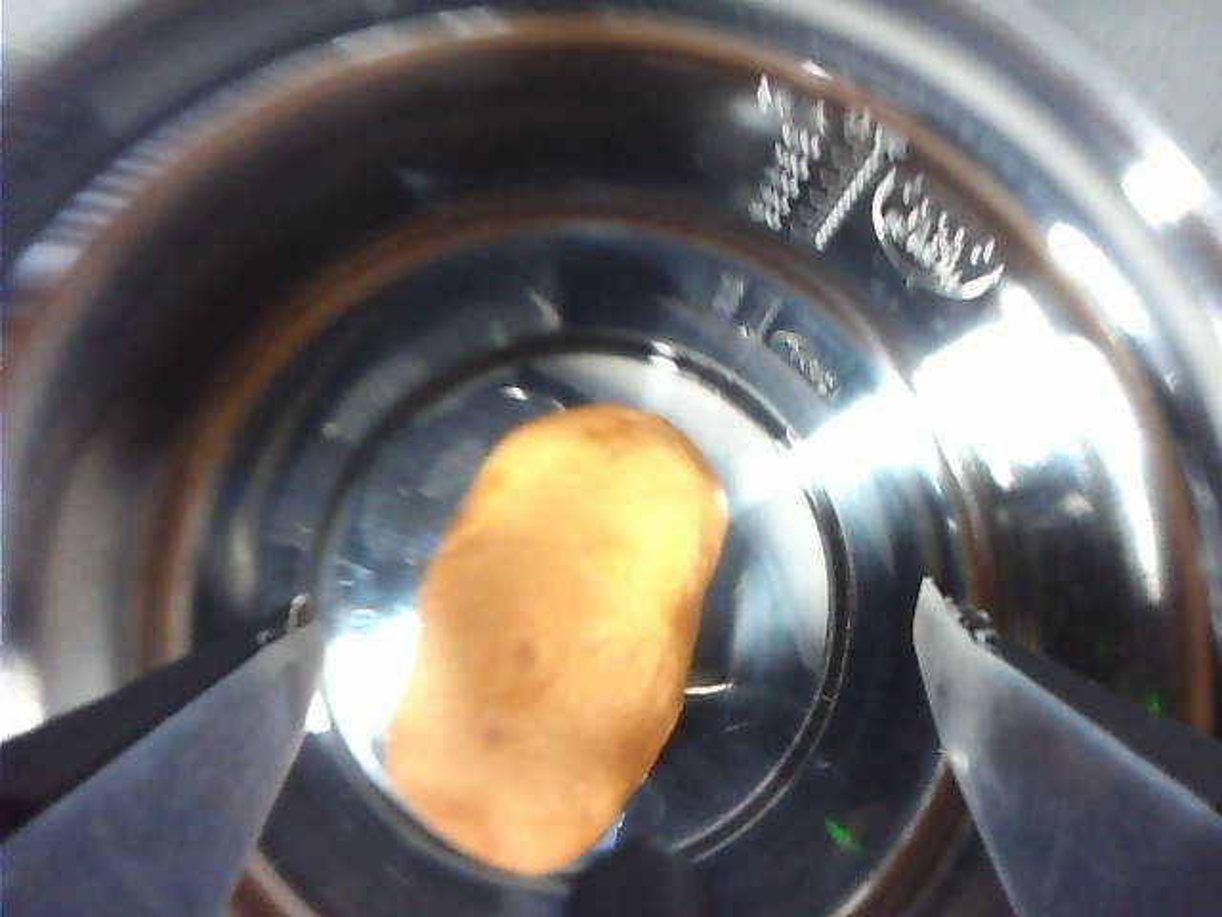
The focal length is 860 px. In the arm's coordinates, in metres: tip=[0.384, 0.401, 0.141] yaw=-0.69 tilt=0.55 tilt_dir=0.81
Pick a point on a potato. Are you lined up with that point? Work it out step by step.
Potato: at (562, 631)
Spot straight below the gripper: (618, 620)
Gap right in the picture ~ -0.010 m
Gap up in the picture ~ -0.002 m
Picture right, in the arm's axes = (cos(yaw), sin(yaw)) = (cos(-0.69), sin(-0.69)) = (0.771, -0.637)
Picture up, in the arm's axes = (-sin(yaw), cos(yaw)) = (0.637, 0.771)
Move = gap right * picture right + gap up * picture up = -0.010 * (0.771, -0.637) + (-0.002) * (0.637, 0.771) = (-0.009, 0.005) m
New position = tip + move = (0.384, 0.401) + (-0.009, 0.005) = (0.375, 0.406) m
Length of the move = sqrt((-0.009)**2 + 0.005**2) = 0.010 m
Lined up (within 0.02 m)? 0.010 < 0.02, so yes
